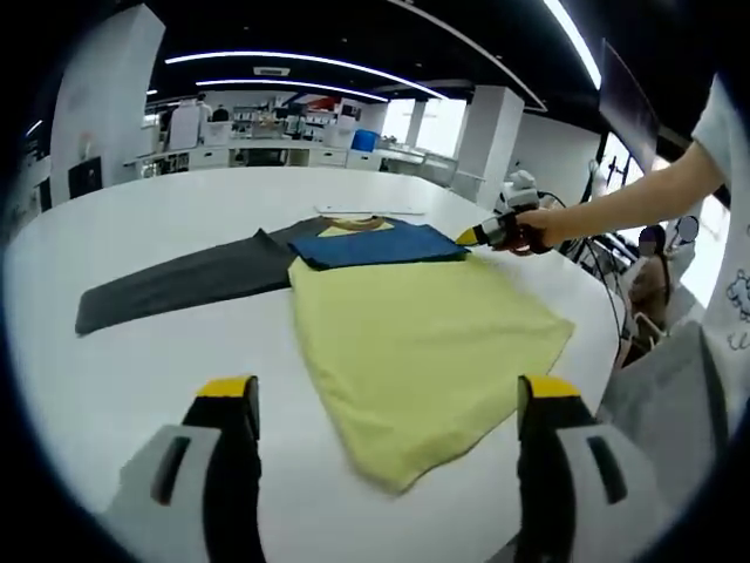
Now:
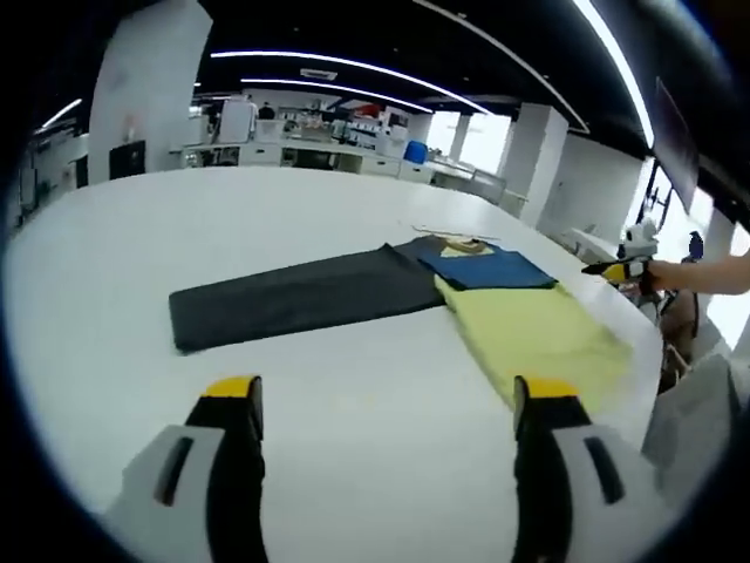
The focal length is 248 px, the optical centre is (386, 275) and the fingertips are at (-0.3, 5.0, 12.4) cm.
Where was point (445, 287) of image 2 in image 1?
[299, 268]
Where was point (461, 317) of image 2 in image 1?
[297, 298]
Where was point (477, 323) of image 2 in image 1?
[316, 304]
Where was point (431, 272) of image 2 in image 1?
[295, 254]
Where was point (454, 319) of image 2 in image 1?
[294, 301]
